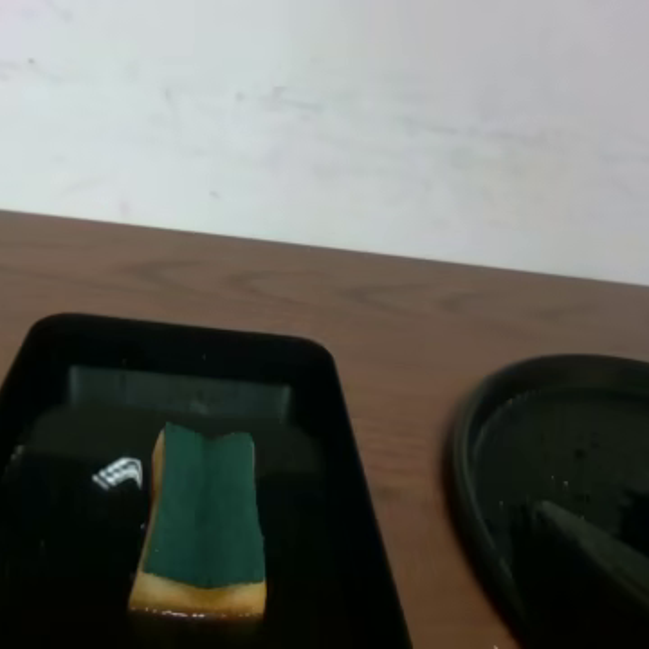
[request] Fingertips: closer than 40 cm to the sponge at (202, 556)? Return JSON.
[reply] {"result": true}
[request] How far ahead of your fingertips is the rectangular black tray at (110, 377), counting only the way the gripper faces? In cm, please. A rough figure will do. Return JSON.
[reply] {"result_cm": 25}
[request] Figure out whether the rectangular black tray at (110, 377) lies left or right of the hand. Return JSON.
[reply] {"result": "left"}
